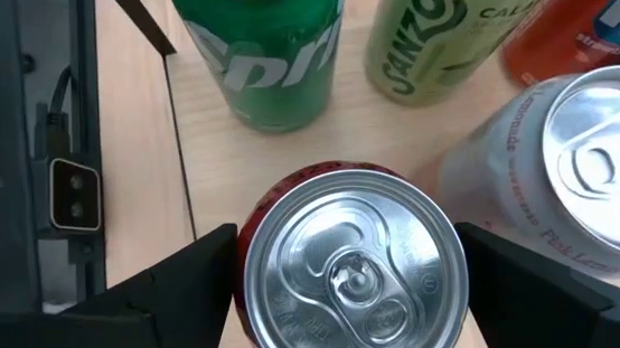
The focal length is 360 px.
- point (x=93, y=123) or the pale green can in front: The pale green can
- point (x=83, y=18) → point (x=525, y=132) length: 326 millimetres
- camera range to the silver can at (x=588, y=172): 99 millimetres
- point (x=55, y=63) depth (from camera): 273 millimetres
